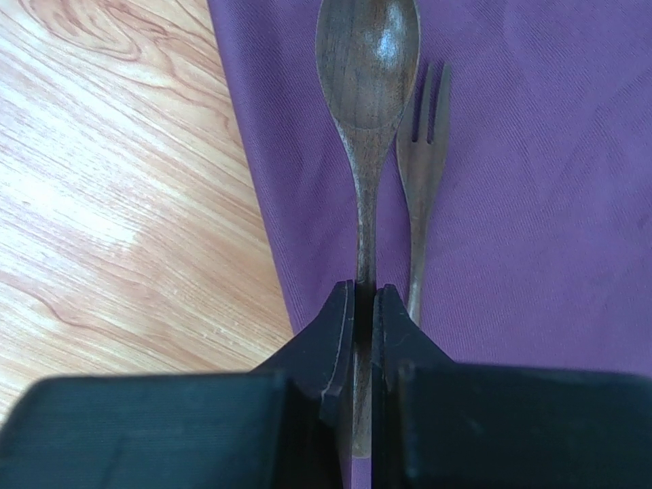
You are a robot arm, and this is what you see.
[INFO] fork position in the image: [422, 142]
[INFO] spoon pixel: [367, 61]
